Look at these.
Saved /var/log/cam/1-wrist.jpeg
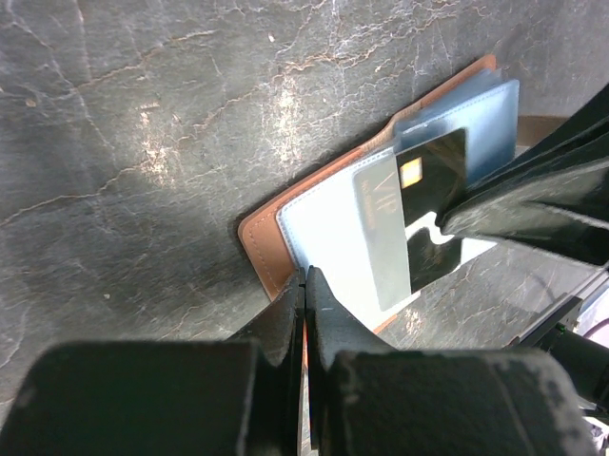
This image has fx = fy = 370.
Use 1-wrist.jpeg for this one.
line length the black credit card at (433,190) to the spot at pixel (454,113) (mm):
34
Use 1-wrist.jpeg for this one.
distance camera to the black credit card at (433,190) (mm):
167
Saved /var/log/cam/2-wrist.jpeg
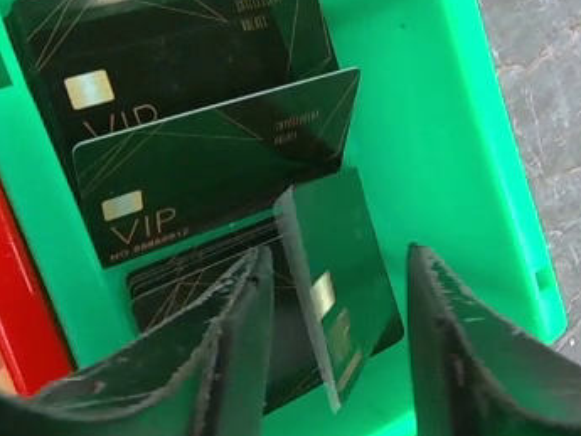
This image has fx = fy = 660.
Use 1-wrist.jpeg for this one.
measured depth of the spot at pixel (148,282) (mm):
115
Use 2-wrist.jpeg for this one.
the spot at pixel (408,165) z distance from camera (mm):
205
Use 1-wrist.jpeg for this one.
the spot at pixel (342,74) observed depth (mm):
137
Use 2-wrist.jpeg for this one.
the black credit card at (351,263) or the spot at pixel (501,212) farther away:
black credit card at (351,263)
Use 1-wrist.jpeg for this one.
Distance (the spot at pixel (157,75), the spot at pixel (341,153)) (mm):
74
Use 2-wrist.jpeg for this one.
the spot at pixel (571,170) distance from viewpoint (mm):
285
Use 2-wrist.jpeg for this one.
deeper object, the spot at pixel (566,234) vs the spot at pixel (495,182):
spot at pixel (566,234)
